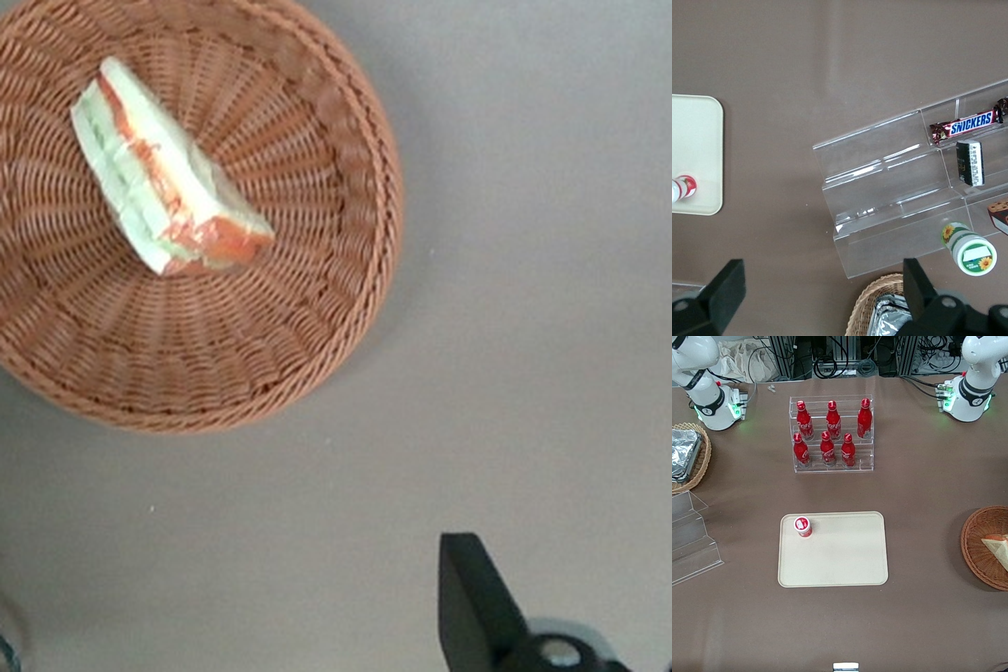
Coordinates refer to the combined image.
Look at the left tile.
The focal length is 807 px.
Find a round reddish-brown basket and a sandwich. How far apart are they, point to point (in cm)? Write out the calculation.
Round reddish-brown basket: at (28, 338), depth ~ 52.2 cm
Sandwich: at (165, 170), depth ~ 43.6 cm
Gap across the image ~ 14.5 cm
Depth gap = 52.2 - 43.6 = 8.6 cm
Total distance = sqrt(gap across the image**2 + depth gap**2) = sqrt(14.5**2 + 8.6**2) = 16.9 cm
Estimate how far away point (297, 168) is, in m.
0.529
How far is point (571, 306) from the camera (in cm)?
56.7
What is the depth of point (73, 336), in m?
0.544
